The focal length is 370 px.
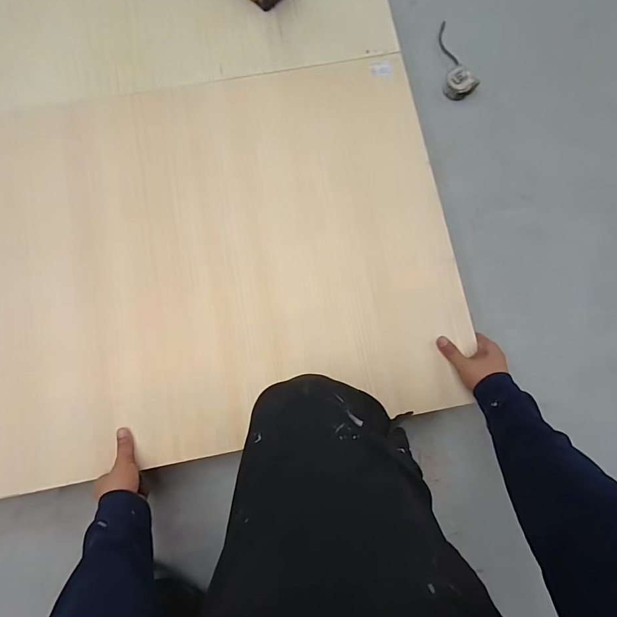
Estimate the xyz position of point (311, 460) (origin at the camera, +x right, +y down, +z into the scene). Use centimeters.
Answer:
(0.3, 15.9, 38.3)

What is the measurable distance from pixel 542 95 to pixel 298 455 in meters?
0.855

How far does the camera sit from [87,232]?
0.655m

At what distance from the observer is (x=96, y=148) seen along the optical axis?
2.246 ft

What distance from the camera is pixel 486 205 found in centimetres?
79.6

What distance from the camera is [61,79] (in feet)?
2.273

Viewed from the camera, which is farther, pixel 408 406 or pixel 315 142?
pixel 315 142

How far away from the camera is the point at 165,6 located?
72.7 centimetres

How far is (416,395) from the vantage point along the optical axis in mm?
625

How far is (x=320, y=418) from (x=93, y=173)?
603 millimetres

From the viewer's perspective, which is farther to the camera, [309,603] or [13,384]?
[13,384]

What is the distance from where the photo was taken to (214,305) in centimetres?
63.9

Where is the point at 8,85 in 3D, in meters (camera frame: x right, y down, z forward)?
(-0.539, -0.400, 0.688)

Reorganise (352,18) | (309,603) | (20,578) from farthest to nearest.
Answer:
(352,18) > (20,578) > (309,603)

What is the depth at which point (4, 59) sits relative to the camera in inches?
27.42

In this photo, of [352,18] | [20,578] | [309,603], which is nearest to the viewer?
[309,603]

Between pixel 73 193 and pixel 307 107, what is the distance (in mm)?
445

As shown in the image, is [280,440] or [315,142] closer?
[280,440]

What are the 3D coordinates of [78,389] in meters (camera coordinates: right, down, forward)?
(-0.380, 0.134, 0.609)

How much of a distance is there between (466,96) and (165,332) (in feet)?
2.517

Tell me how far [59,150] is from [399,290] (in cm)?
66.0

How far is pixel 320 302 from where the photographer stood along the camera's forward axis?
25.52 inches

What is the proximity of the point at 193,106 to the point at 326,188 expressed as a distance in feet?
0.939
